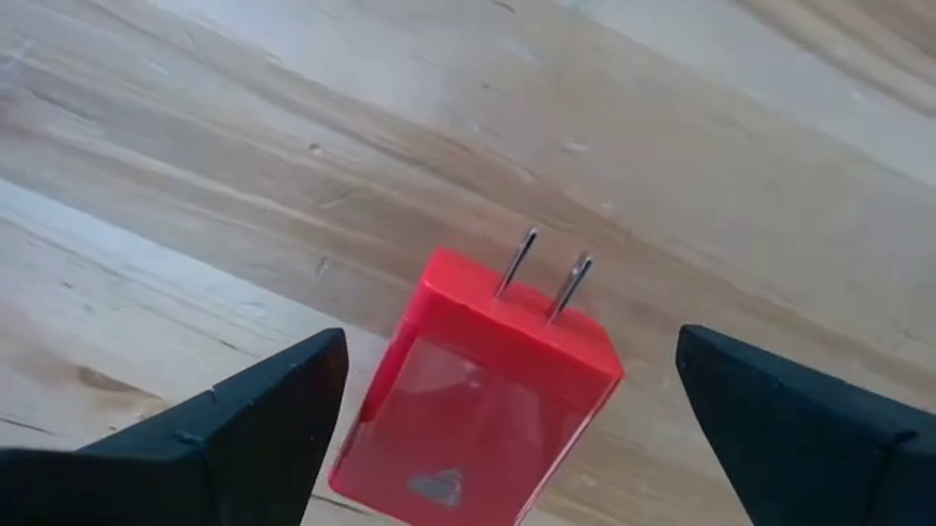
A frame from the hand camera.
> please estimate depth for the red plug block
Use cm. No need to be exact.
10 cm from the camera.
